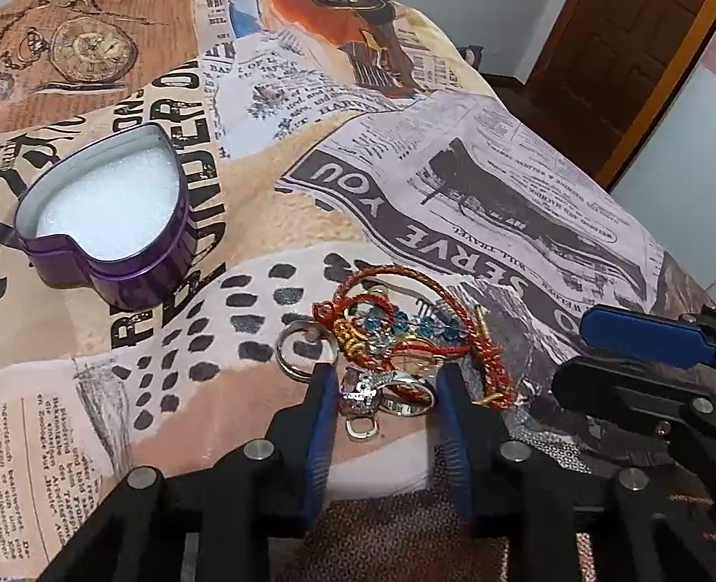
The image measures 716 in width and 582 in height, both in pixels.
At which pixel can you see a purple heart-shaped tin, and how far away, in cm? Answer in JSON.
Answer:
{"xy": [109, 223], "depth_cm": 16.0}

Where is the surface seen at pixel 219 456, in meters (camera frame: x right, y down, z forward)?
(-0.042, 0.049, 0.104)

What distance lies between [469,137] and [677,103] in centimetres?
105.8

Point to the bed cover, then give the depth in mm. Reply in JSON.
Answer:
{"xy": [504, 223], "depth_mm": 219}

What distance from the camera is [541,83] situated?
1764 millimetres

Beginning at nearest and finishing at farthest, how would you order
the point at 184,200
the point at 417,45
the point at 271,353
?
the point at 271,353, the point at 184,200, the point at 417,45

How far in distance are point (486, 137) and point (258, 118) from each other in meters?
0.189

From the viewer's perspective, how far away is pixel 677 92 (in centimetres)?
75.7

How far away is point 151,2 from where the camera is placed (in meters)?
0.461

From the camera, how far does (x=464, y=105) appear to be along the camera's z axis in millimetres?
325

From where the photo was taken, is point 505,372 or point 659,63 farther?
point 659,63

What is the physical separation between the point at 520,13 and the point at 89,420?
223.2 centimetres

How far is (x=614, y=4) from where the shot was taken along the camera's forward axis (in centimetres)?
118.7

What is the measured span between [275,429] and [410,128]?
0.229 m

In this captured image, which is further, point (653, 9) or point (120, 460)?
point (653, 9)

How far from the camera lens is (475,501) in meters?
0.068

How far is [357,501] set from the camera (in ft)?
0.320

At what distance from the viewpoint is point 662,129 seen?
0.851 meters

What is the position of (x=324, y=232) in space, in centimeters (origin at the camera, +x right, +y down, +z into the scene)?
(-1.4, -2.5, 16.7)

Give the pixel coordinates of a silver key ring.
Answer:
(302, 353)
